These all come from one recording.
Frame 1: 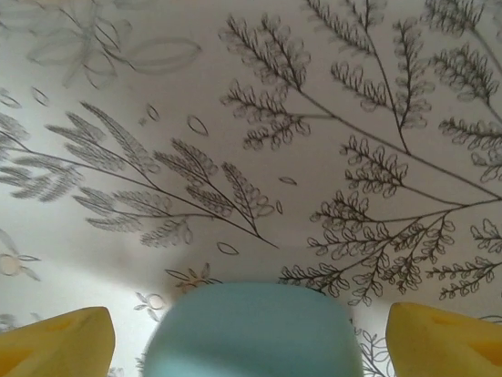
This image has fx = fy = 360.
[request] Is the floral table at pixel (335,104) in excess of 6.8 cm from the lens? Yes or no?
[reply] yes
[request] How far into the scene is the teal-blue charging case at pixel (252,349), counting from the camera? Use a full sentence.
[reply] The camera is separated from the teal-blue charging case at pixel (252,349) by 8.5 cm.
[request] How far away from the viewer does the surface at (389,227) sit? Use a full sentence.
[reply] Relative to the camera, the surface at (389,227) sits at a depth of 9.9 cm.
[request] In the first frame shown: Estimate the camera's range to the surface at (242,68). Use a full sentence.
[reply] The distance from the camera to the surface at (242,68) is 9.4 cm.
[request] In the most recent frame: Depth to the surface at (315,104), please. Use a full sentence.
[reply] The surface at (315,104) appears at a camera distance of 9.3 cm.
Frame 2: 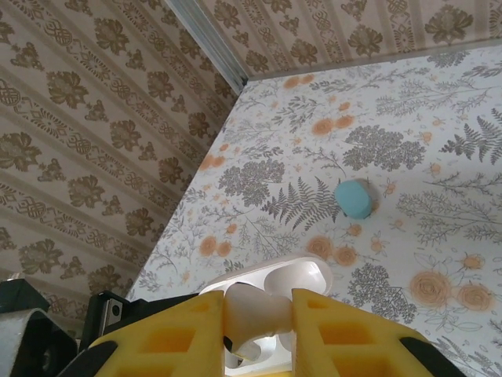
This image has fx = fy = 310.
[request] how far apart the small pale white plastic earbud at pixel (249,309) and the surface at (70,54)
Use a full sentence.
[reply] The actual distance between the small pale white plastic earbud at pixel (249,309) and the surface at (70,54) is close to 64.1 cm.
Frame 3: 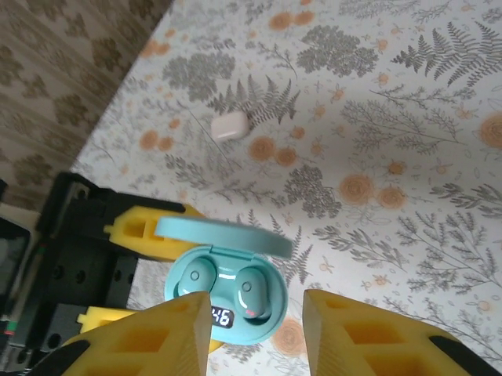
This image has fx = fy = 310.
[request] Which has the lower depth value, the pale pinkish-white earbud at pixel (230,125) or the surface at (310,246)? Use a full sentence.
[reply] Checking the pale pinkish-white earbud at pixel (230,125) against the surface at (310,246), the one with less depth is the surface at (310,246).
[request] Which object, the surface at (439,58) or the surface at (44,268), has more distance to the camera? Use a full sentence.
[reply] Between the surface at (439,58) and the surface at (44,268), the one lying at greater depth is the surface at (439,58).
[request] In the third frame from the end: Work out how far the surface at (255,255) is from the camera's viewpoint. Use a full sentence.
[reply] The depth of the surface at (255,255) is 10.5 cm.
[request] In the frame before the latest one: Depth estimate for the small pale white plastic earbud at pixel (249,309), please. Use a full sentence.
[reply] The small pale white plastic earbud at pixel (249,309) lies at roughly 8.6 cm from the camera.
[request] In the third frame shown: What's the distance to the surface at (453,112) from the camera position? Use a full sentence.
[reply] The distance between the lens and the surface at (453,112) is 37.1 cm.
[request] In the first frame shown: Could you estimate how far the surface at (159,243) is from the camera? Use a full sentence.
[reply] The camera is separated from the surface at (159,243) by 10.8 cm.
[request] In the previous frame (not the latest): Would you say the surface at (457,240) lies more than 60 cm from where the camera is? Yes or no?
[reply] no
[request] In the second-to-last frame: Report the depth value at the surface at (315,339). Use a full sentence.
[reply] The depth at the surface at (315,339) is 6.4 cm.
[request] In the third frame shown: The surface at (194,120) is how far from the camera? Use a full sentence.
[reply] The surface at (194,120) has a depth from the camera of 51.6 cm.
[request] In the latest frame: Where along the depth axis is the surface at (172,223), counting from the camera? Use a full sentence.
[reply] From where the picture was taken, the surface at (172,223) is about 11.8 cm away.
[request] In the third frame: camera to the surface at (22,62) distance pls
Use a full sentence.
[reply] Along the camera's viewing axis, the surface at (22,62) is 53.0 cm out.
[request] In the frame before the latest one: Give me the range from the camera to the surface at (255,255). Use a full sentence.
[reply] The distance between the lens and the surface at (255,255) is 49.9 cm.
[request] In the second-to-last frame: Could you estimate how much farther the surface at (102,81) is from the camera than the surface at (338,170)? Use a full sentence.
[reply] Taking the surface at (338,170) as the reference, the surface at (102,81) is farther away by 10.4 cm.
